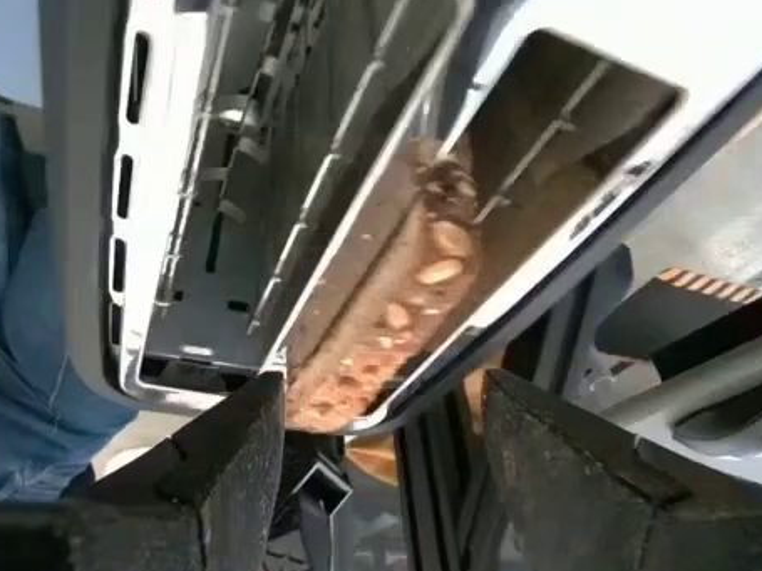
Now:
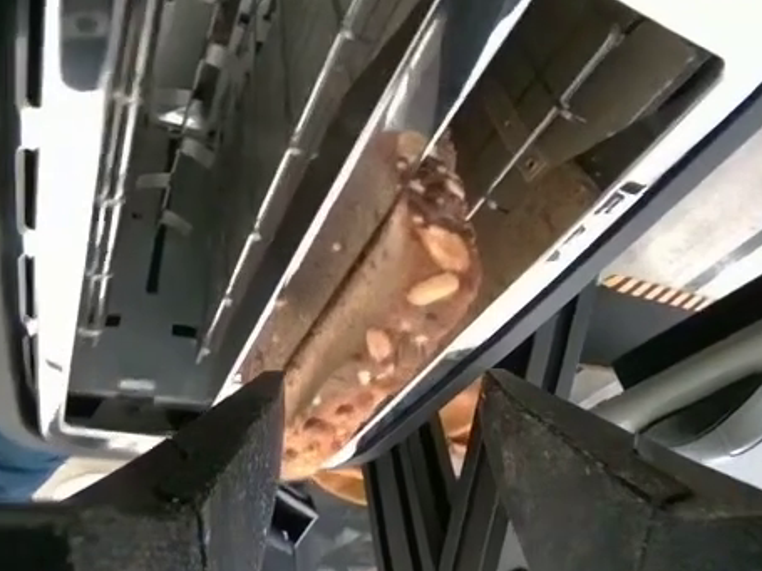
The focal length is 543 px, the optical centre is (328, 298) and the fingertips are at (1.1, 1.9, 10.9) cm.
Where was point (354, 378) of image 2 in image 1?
[377, 343]
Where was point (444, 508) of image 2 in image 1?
[464, 488]
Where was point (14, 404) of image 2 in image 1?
[99, 362]
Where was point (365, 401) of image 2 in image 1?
[388, 362]
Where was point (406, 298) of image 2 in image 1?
[416, 278]
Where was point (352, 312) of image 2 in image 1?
[378, 289]
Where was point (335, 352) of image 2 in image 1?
[364, 322]
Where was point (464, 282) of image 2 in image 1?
[467, 265]
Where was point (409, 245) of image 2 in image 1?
[422, 235]
